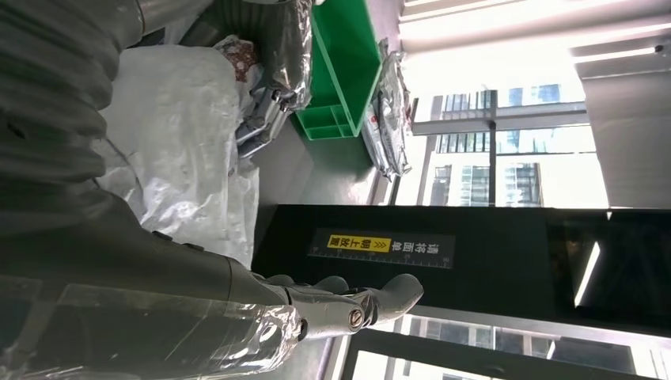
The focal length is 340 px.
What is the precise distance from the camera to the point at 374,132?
0.98 meters

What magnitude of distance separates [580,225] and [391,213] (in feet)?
0.74

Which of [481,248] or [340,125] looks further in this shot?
[340,125]

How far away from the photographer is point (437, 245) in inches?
17.11

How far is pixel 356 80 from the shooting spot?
0.84m

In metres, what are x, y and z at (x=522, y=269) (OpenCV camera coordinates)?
(0.210, 0.085, 0.378)

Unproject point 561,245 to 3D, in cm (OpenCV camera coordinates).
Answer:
(25.5, 5.8, 38.1)

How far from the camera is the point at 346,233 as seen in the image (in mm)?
498

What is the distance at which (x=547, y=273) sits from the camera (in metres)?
0.37

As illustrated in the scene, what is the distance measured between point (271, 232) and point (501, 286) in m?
0.34

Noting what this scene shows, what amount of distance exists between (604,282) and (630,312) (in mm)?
32

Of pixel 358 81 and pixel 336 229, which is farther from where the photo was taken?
pixel 358 81

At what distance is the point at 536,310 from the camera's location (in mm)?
347

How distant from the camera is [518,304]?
14.06 inches

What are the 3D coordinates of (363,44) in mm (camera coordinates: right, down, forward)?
(71, -369, 844)

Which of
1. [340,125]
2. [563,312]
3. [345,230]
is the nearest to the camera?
[563,312]

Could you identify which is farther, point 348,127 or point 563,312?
point 348,127

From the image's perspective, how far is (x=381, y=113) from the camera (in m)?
0.95

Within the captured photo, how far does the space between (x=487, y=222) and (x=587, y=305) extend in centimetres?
13.4

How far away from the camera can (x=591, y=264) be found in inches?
14.08

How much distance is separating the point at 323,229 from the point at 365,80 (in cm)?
46.7

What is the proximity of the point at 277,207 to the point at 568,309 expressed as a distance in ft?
1.40

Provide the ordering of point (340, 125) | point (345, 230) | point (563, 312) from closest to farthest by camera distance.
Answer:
point (563, 312), point (345, 230), point (340, 125)
